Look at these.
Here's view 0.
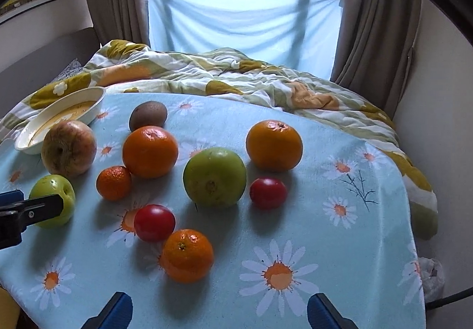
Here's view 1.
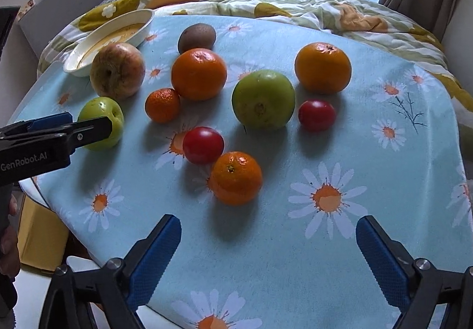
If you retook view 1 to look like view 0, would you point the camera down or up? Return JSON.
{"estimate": "up"}
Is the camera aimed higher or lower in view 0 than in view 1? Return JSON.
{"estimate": "higher"}
